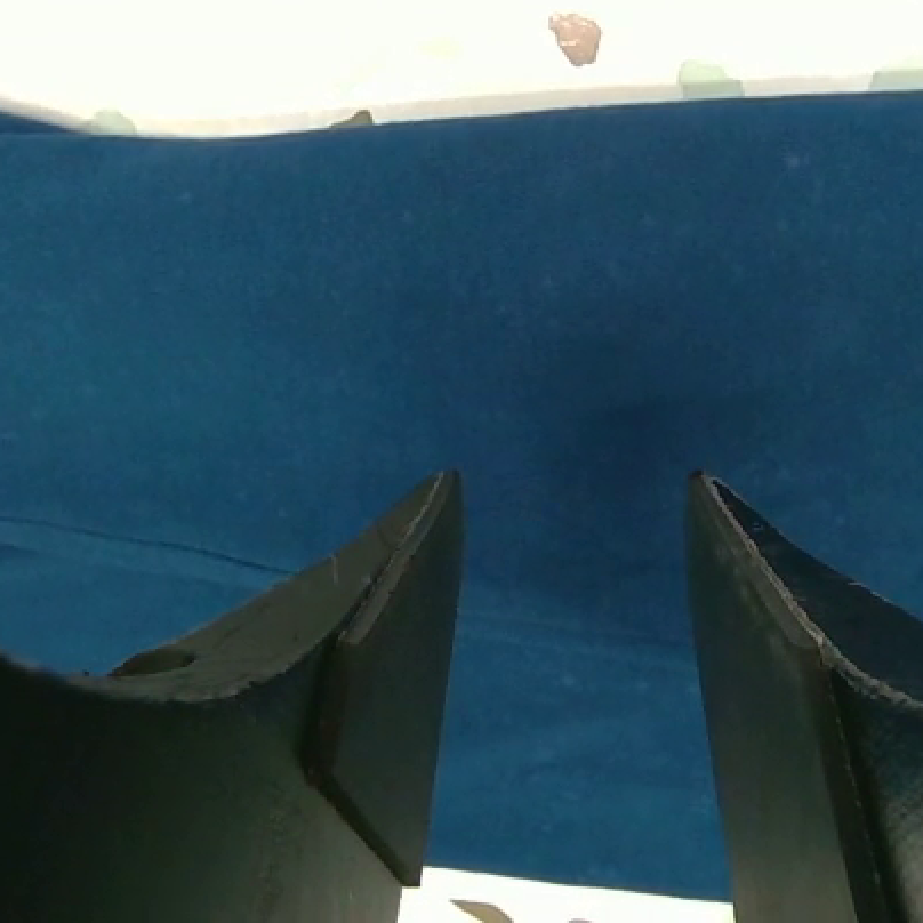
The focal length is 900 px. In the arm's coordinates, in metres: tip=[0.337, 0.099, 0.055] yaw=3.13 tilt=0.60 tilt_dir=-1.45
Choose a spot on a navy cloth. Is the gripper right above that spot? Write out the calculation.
Navy cloth: pixel (140, 373)
Spot straight below the gripper: (587, 430)
Offset right in the picture: about -0.091 m
Offset up in the picture: about 0.011 m
Picture right, in the arm's axes = (cos(yaw), sin(yaw)) = (cos(3.13), sin(3.13)) = (-1.000, 0.012)
Picture up, in the arm's axes = (-sin(yaw), cos(yaw)) = (-0.012, -1.000)
Move = offset right * picture right + offset up * picture up = -0.091 * (-1.000, 0.012) + 0.011 * (-0.012, -1.000) = (0.091, -0.012) m
Target = tip + move = (0.337, 0.099) + (0.091, -0.012) = (0.428, 0.087) m
Length of the move = sqrt(0.091^2 + (-0.012)^2) = 0.092 m
Lined up (within 0.02 m)? 0.092 >= 0.02, so no
